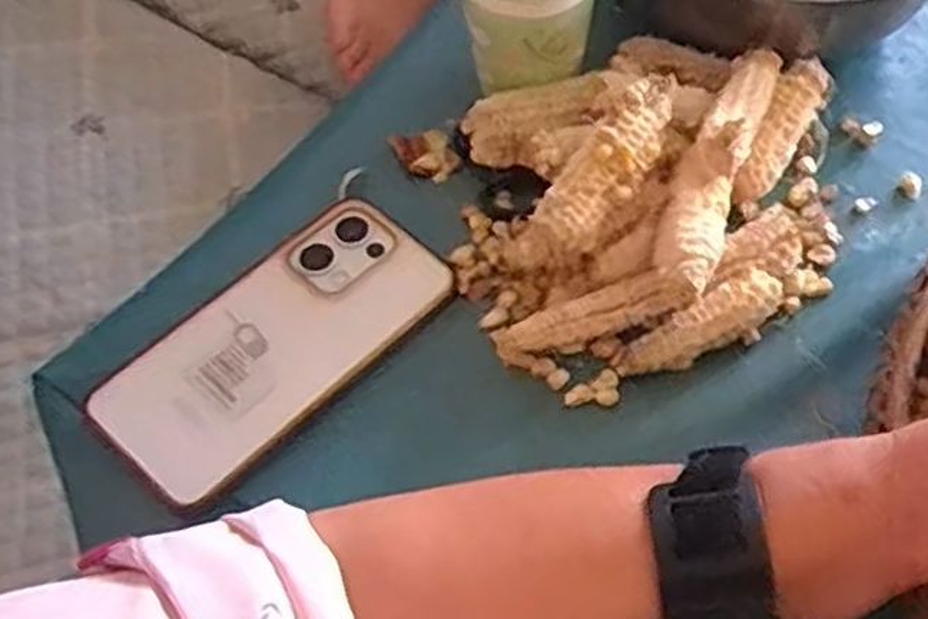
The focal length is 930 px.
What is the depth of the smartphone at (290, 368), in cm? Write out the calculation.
Edges: (128, 461), (403, 229)
True size parallel to the image plane ≈ 16.0 cm
Apparent size = √((403 - 128)² + (461 - 229)²) = 360 px
Depth = focal length × true size / apparent size = 930 × 16.0 / 360 = 41.3 cm
